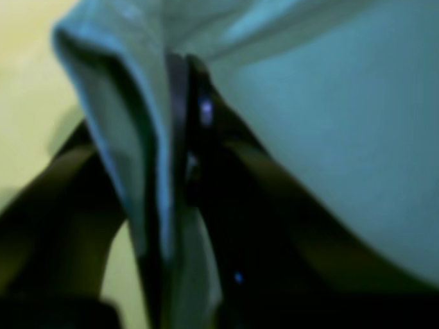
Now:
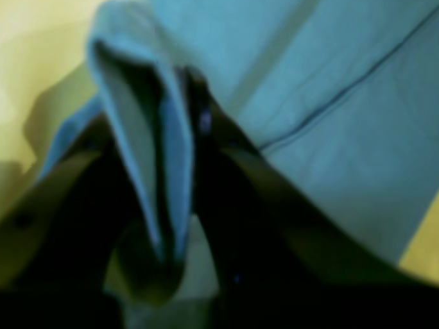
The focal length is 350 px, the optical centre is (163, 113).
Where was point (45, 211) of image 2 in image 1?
on the gripper
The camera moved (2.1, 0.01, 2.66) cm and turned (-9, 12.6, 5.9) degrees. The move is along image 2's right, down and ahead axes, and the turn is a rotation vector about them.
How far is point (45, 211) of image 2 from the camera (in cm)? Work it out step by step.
Same point in image 1: it moves with the camera, so can't triangulate
Depth by eye ≈ 6.7 cm
